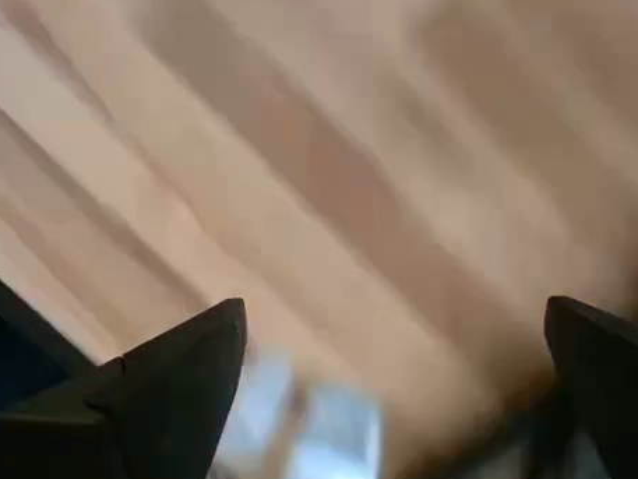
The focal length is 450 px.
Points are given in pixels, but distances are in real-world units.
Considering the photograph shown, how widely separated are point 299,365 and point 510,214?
6.17 inches

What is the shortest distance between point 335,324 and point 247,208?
8.6 centimetres

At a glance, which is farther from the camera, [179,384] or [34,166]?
[34,166]

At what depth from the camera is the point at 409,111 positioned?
0.731 ft

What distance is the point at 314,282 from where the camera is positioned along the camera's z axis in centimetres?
26.6

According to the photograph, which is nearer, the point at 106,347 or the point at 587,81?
the point at 587,81

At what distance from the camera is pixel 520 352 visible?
0.853 feet

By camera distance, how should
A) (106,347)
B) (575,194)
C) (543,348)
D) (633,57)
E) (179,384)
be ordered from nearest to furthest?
1. (179,384)
2. (633,57)
3. (575,194)
4. (543,348)
5. (106,347)

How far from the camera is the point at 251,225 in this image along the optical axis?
259 millimetres

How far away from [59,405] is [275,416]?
26.2 centimetres

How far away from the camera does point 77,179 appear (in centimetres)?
26.5

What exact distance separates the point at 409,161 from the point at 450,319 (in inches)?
3.79

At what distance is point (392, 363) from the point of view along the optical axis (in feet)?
0.91

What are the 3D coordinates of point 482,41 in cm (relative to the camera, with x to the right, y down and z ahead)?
(7.7, -9.3, 20.6)

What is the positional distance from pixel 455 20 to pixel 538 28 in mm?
38

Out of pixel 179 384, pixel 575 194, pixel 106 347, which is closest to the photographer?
pixel 179 384

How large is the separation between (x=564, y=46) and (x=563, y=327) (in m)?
0.17

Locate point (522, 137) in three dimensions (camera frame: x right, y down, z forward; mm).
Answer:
(102, -51, 218)

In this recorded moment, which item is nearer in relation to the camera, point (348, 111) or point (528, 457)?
point (348, 111)

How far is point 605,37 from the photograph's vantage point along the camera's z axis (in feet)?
0.65

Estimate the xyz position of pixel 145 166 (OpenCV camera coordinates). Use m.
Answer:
(-0.094, -0.040, 0.256)

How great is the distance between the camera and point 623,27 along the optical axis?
7.65 inches

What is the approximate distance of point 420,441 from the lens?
0.30 metres
